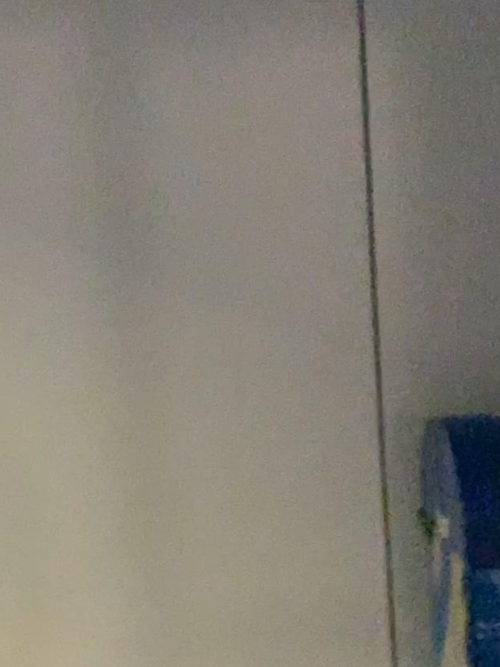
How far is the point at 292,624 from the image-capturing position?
8.95 feet

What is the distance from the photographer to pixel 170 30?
258 cm

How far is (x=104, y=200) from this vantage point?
2616mm

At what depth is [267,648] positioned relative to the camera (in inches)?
108

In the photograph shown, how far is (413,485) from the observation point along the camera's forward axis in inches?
103

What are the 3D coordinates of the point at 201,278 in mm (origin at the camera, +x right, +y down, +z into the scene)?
(-100, -111, 2638)

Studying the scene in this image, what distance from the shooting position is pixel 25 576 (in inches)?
106

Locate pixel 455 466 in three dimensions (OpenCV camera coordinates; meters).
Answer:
(0.37, 0.24, 2.32)

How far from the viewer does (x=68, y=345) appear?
265 centimetres

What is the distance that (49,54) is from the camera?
2579 millimetres

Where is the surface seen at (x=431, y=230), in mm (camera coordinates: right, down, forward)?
(363, -206, 2635)

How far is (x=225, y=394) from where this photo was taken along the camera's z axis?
2.67 meters
